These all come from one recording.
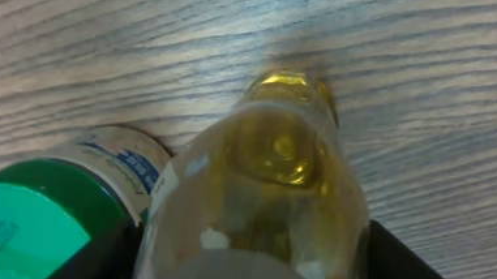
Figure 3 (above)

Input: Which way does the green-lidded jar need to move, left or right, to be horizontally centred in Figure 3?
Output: right
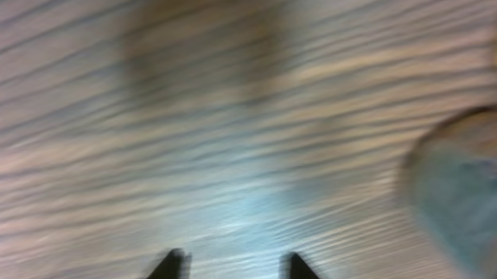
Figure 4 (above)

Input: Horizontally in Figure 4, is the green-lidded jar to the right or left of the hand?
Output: right
